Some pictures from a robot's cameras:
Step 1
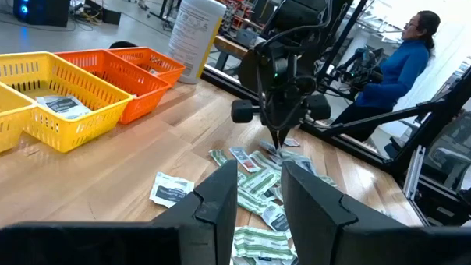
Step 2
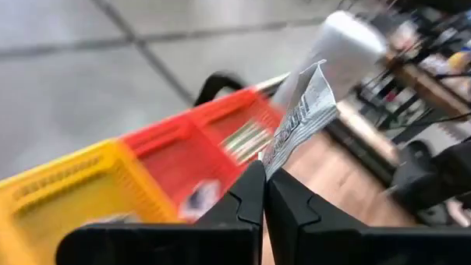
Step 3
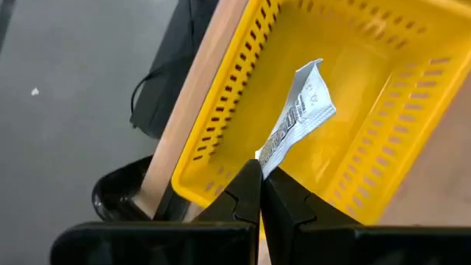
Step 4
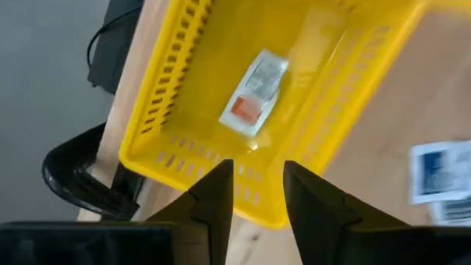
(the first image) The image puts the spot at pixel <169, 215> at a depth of 6.2 centimeters.
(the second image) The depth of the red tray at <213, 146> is 35.3 centimeters.
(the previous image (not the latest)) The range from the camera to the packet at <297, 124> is 8.1 centimeters.
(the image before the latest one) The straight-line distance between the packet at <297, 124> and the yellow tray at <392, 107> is 11.2 centimeters.
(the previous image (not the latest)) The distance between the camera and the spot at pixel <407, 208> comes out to 18.2 centimeters.
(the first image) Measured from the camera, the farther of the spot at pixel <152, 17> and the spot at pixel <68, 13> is the spot at pixel <152, 17>.
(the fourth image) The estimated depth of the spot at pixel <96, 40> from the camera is 100.2 centimeters.
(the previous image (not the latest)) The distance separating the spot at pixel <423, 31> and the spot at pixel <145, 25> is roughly 91.1 centimeters.
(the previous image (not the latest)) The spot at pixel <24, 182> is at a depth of 105.4 centimeters.
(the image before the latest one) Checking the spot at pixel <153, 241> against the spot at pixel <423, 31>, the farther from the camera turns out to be the spot at pixel <423, 31>.
